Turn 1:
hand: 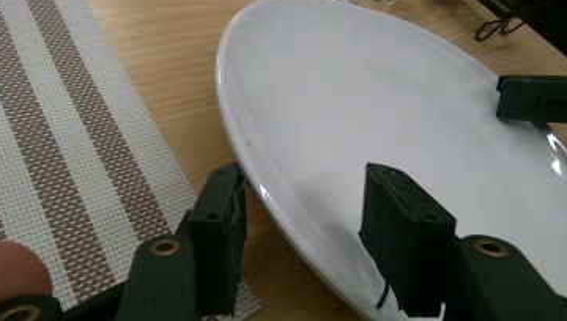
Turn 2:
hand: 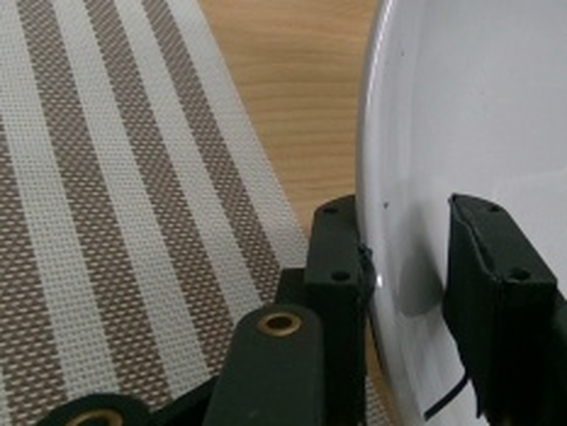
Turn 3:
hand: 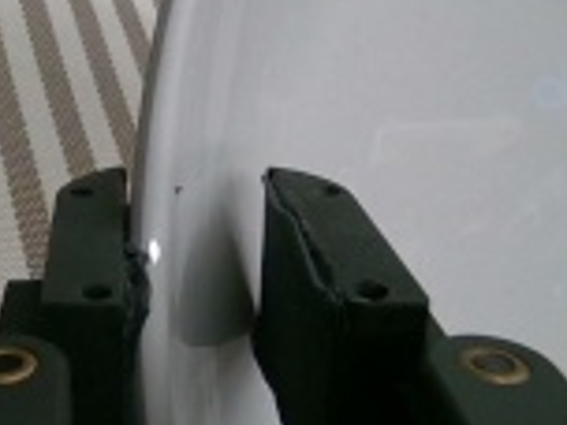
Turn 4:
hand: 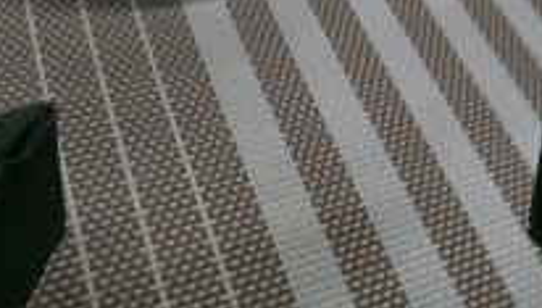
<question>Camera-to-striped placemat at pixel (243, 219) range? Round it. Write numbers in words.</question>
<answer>twelve centimetres</answer>
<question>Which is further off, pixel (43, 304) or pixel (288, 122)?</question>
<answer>pixel (288, 122)</answer>
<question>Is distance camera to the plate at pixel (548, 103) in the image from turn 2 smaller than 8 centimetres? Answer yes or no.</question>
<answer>no</answer>
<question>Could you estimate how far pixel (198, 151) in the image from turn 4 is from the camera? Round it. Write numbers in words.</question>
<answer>thirteen centimetres</answer>
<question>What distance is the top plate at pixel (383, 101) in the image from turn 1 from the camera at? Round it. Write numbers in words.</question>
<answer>twenty centimetres</answer>
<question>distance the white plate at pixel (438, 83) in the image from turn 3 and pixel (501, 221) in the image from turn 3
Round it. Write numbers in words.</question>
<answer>three centimetres</answer>
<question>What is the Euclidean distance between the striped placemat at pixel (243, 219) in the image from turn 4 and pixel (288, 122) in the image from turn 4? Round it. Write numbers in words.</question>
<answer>three centimetres</answer>
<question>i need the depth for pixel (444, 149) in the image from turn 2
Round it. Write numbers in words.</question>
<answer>thirteen centimetres</answer>
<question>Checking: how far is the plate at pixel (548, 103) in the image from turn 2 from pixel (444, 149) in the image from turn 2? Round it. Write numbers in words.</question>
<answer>seven centimetres</answer>
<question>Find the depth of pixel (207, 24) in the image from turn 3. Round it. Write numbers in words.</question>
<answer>ten centimetres</answer>
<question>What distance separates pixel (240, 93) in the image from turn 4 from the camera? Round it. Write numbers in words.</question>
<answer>fourteen centimetres</answer>
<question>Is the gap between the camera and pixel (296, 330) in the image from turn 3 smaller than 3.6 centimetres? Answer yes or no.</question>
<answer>no</answer>
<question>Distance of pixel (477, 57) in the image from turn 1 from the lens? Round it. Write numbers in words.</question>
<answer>thirty-two centimetres</answer>
